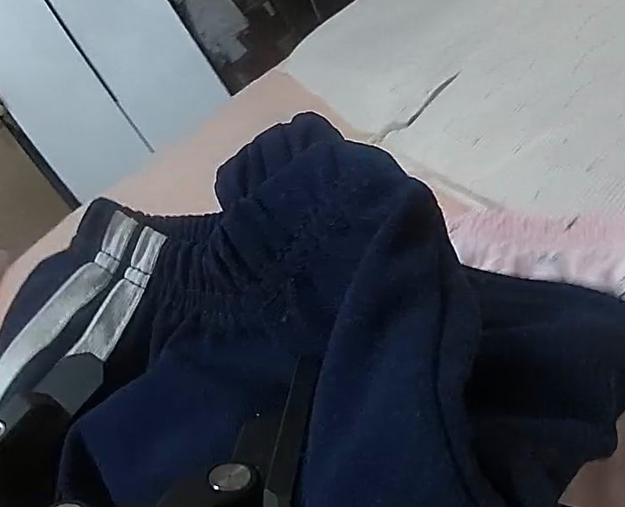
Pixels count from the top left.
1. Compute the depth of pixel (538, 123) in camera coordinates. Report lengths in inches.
Depth: 20.1 in.
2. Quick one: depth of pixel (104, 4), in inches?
Looks like 66.3 in.
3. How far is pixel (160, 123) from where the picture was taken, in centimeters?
It's roughly 193.9 cm from the lens.
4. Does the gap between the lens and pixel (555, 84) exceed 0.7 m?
No
